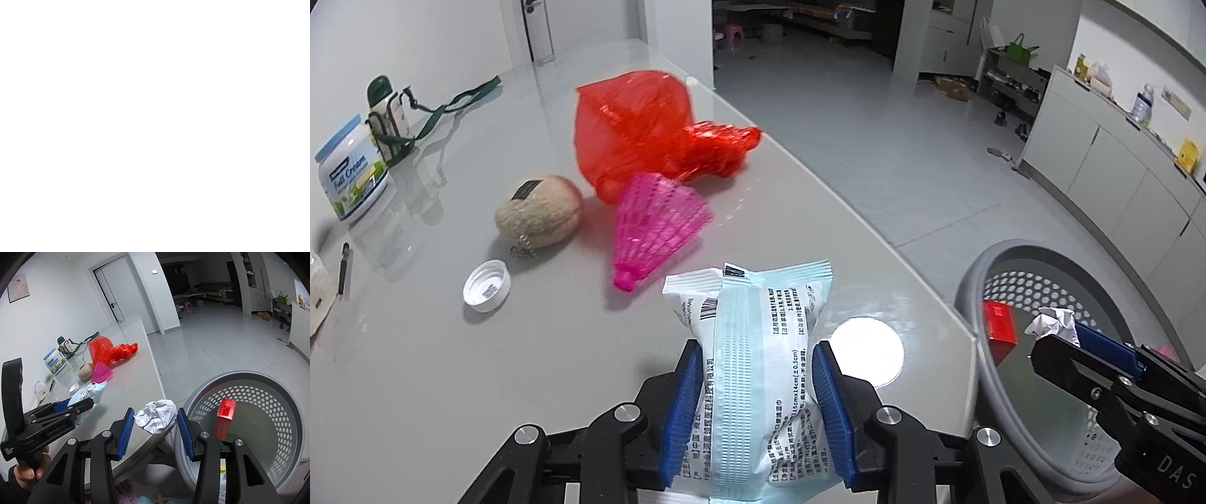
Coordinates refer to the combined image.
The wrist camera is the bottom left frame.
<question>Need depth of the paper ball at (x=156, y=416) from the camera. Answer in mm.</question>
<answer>109 millimetres</answer>
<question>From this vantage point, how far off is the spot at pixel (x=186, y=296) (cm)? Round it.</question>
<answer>353 centimetres</answer>
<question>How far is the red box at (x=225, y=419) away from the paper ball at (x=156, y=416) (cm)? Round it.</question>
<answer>17 centimetres</answer>
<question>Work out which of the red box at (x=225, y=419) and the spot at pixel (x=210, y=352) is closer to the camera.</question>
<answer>The red box at (x=225, y=419)</answer>
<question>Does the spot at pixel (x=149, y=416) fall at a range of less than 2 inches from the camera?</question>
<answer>No</answer>
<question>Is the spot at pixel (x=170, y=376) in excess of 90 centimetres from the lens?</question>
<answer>Yes</answer>
